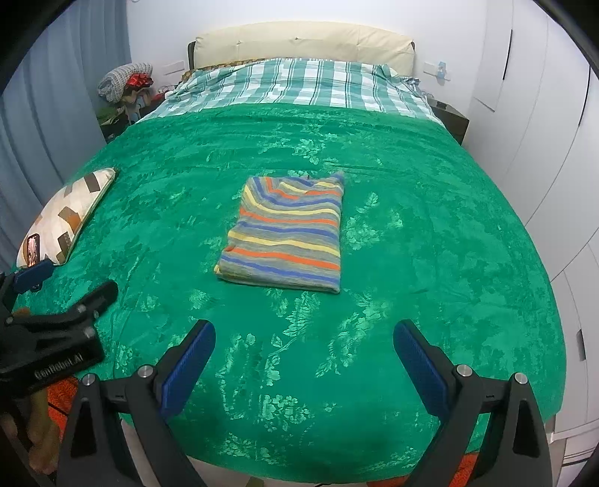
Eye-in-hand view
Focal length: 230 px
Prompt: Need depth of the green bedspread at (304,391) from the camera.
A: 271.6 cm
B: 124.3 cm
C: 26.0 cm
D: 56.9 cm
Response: C

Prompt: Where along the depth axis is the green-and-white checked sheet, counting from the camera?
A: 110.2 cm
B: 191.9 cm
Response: A

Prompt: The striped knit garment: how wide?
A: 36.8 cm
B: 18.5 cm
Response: B

